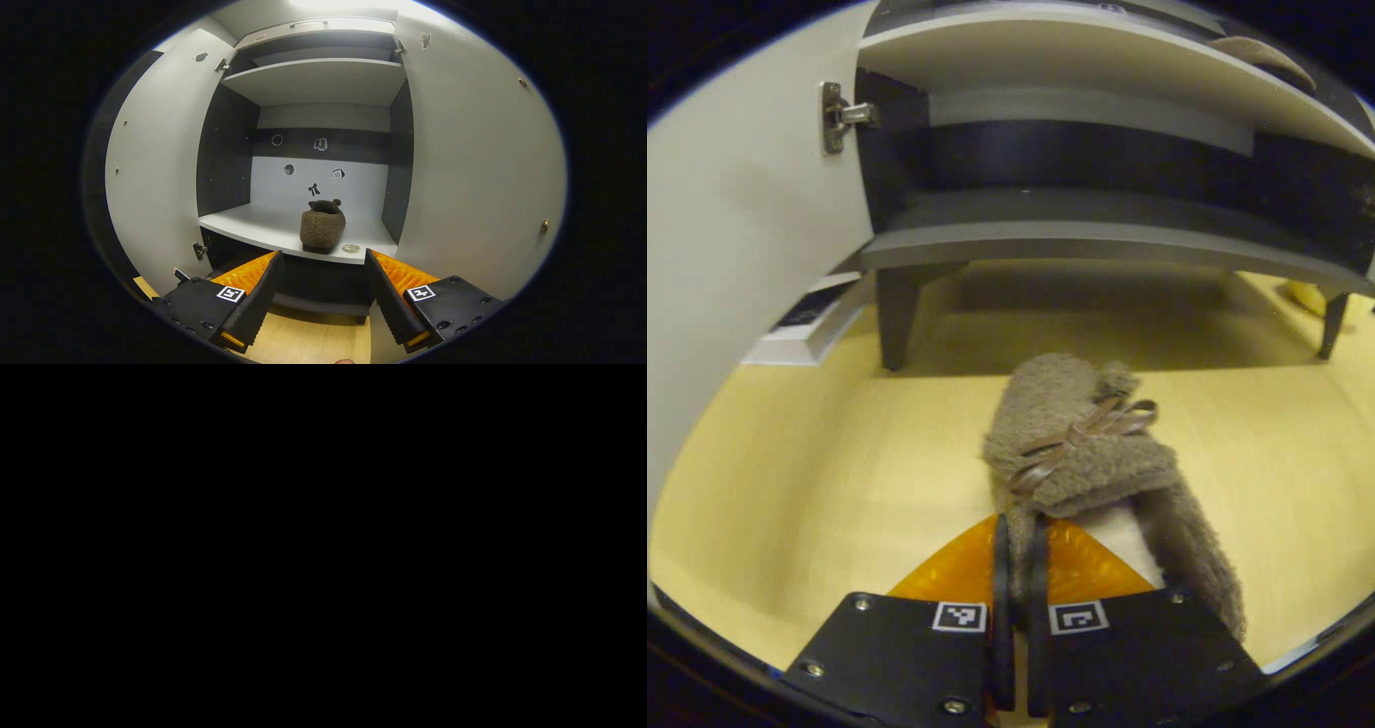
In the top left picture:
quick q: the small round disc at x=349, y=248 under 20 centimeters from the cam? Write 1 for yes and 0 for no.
0

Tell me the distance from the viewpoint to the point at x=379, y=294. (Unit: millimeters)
About 84 millimeters.

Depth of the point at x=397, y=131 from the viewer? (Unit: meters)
About 0.393 meters.

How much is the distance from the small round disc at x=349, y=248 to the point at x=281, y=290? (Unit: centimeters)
About 23.7 centimeters.

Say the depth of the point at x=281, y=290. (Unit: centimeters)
About 32.6 centimeters.

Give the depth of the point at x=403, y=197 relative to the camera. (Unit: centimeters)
About 32.4 centimeters.

